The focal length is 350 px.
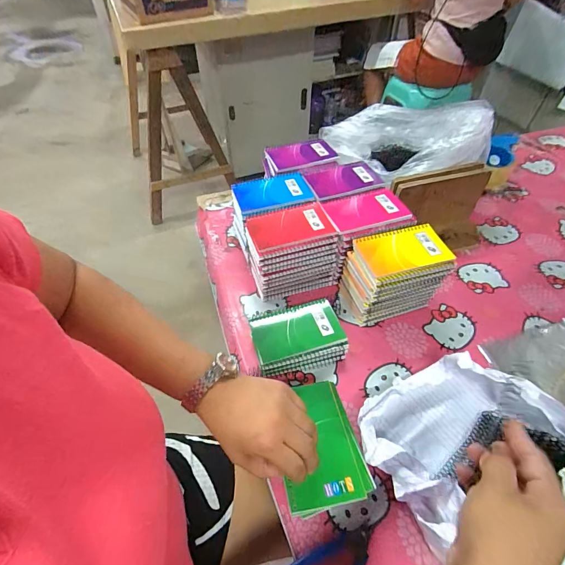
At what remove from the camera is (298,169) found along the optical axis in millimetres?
683

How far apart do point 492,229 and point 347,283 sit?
1.226 ft

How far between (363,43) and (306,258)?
1.718 meters

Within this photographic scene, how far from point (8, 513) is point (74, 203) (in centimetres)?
207.1

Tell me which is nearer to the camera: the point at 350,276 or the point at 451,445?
the point at 451,445

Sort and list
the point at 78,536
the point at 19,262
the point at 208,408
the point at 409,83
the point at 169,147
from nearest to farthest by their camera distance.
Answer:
the point at 78,536
the point at 19,262
the point at 208,408
the point at 409,83
the point at 169,147

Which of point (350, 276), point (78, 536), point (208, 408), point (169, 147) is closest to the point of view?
point (78, 536)

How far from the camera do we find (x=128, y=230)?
1841 mm

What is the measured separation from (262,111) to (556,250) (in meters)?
1.559

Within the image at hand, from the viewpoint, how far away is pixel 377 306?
1.795 feet

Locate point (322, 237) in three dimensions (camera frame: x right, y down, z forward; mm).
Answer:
(63, -70, 556)

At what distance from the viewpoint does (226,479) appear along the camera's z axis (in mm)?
472

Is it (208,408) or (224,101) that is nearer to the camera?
(208,408)

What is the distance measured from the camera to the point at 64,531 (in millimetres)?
166

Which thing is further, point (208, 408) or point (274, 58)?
point (274, 58)

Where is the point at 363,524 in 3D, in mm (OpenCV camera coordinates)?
(94, 282, 391)

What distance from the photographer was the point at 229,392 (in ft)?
1.112

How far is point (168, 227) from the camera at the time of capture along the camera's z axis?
1828 mm

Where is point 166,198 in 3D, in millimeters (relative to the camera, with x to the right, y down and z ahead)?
(-600, -433, 1815)

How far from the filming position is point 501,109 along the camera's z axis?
1.784m

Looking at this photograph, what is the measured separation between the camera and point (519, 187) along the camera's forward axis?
0.799 m

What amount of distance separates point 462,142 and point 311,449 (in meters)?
0.583

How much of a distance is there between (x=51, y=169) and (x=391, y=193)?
210.2cm
